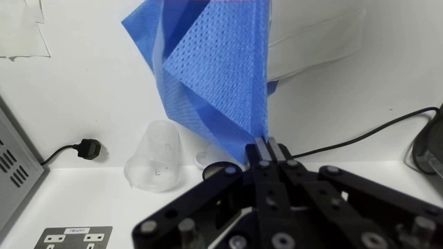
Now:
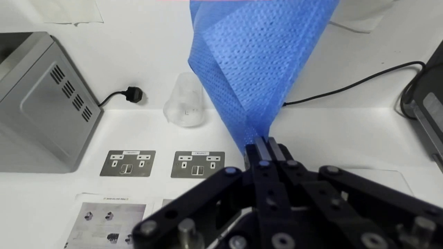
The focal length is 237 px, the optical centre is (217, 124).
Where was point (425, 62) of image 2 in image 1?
[438, 108]
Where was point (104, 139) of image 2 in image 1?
[41, 212]
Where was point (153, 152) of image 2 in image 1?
[109, 229]
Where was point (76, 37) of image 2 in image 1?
[12, 75]
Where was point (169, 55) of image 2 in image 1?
[137, 99]
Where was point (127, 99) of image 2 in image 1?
[79, 154]
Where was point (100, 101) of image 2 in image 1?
[45, 157]
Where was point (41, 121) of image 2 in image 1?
out of view
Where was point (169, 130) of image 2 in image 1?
[133, 196]
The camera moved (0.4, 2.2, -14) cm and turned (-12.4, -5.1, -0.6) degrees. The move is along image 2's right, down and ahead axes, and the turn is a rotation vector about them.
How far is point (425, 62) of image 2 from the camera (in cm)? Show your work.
Same point in image 1: (438, 108)
Lens distortion: small
Corrected for the turn = (438, 108) rotated by (12.4, 5.1, 0.6) degrees = (492, 53)
Disparity in x = 492 - 425 = 67 px
Pixels from centre = 492 - 217 = 275 px
Depth = (focal length * move right - pixels from centre * move ahead) / disparity = (237 * 0.4 - 275 * (-14)) / 67 = (94.8 - (-3850)) / 67 = 3944.8 / 67 = 58.9 cm
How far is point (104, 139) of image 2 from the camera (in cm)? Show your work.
Same point in image 1: (41, 212)
Lens distortion: small
Corrected for the turn = (41, 212) rotated by (12.4, 5.1, 0.6) degrees = (79, 152)
Disparity in x = 79 - 104 = -25 px
Pixels from centre = 79 - 217 = -138 px
Depth = (focal length * move right - pixels from centre * move ahead) / disparity = (237 * 0.4 - (-138) * (-14)) / (-25) = (94.8 - 1932) / (-25) = -1837.2 / (-25) = 73.5 cm
